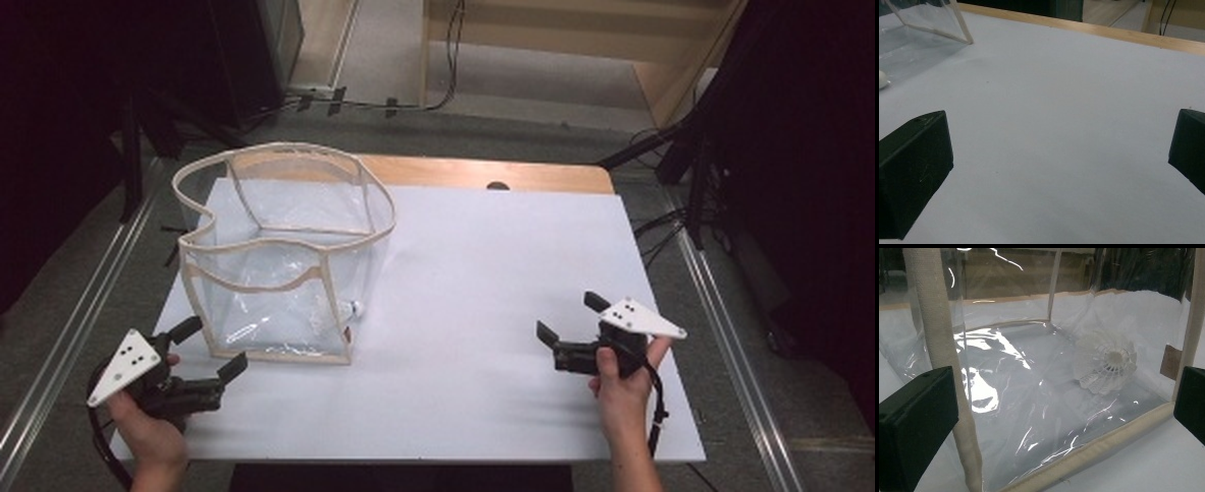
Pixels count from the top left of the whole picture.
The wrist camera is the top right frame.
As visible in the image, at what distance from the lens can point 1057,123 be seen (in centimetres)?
23.5

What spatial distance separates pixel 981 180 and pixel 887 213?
0.439ft

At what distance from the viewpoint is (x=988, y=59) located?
0.346 meters

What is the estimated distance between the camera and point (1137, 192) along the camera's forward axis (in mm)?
174

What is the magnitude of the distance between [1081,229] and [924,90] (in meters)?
0.259

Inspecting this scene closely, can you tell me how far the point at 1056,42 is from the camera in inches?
14.86

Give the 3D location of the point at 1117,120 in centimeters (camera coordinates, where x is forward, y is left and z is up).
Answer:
(23.4, -8.0, 0.2)

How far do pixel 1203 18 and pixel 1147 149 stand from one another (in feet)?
4.407

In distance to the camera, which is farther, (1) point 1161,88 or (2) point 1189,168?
(1) point 1161,88

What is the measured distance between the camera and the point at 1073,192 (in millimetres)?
177

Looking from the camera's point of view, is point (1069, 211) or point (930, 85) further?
point (930, 85)

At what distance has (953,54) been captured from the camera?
365 millimetres

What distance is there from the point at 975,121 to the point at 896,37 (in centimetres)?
31.6

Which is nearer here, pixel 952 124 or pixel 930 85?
pixel 952 124

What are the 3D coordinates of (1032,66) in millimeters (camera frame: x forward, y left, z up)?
(323, 14, 81)

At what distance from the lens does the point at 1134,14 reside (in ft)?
7.839

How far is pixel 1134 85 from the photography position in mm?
276
